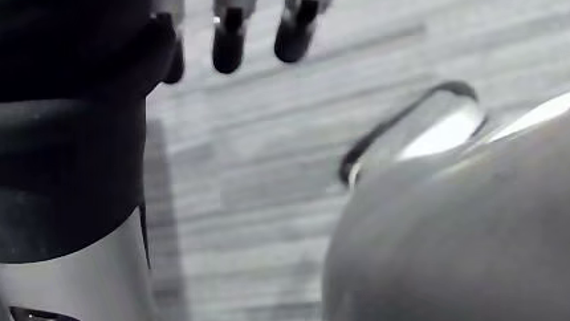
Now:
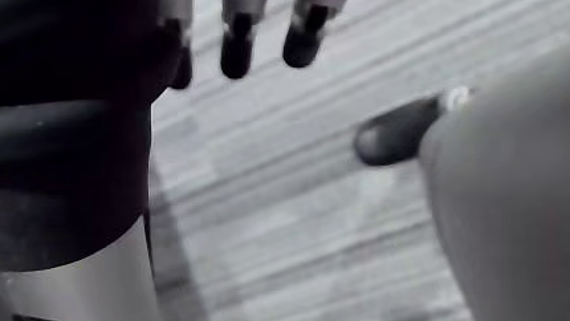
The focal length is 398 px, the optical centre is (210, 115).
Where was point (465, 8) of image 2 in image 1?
[478, 111]
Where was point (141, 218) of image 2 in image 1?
on the gripper
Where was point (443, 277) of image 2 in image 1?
out of view
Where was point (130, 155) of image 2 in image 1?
on the gripper
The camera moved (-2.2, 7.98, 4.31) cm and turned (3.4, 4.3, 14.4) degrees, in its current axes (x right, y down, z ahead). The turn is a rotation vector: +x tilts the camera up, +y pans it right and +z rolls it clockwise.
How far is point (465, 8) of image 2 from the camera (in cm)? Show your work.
Same point in image 1: (478, 111)
Lens distortion: small
Without the rotation = (478, 111) rotated by (-3.4, -4.3, -14.4) degrees = (430, 74)
Shift in y = 74 − 8 = 66 px
Pixels from centre = 74 − 115 = -41 px
Depth = (focal length × move down − pixels from centre × move ahead) ÷ shift = (398 × 7.98 − (-41) × 4.31) ÷ 66 = (3176.04 − (-176.71)) ÷ 66 = 3352.75 ÷ 66 = 50.8 cm
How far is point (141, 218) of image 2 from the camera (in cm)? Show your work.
Same point in image 1: it moves with the camera, so can't triangulate
Estimated depth ≈ 8.1 cm
